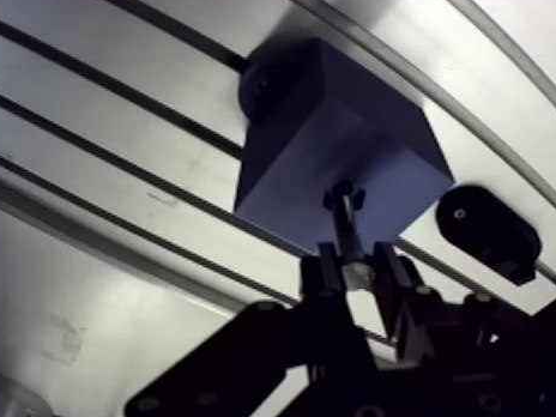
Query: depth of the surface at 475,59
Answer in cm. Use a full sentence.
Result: From where the picture was taken, the surface at 475,59 is about 22.9 centimetres away.
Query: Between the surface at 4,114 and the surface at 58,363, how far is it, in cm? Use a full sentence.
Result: The distance from the surface at 58,363 to the surface at 4,114 is 30.1 centimetres.
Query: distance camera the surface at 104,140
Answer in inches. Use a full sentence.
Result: The estimated depth of the surface at 104,140 from the camera is 10.7 inches.
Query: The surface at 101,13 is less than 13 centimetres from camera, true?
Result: no
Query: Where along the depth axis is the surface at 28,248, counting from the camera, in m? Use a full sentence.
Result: The z-distance from the camera to the surface at 28,248 is 0.322 metres.
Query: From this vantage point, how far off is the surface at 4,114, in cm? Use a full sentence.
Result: The camera is separated from the surface at 4,114 by 25.9 centimetres.
